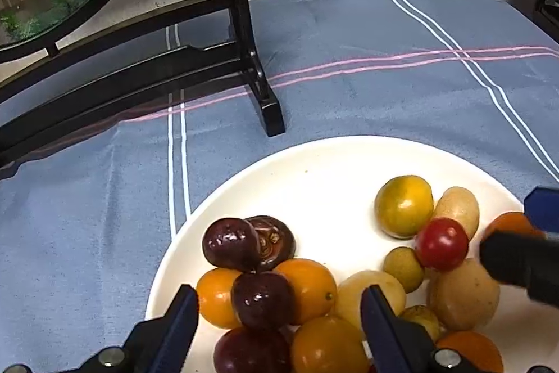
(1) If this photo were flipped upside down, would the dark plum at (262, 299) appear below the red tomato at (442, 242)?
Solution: No
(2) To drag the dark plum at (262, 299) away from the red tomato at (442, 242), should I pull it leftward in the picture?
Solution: Yes
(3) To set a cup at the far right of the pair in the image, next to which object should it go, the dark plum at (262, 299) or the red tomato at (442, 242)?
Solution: The red tomato
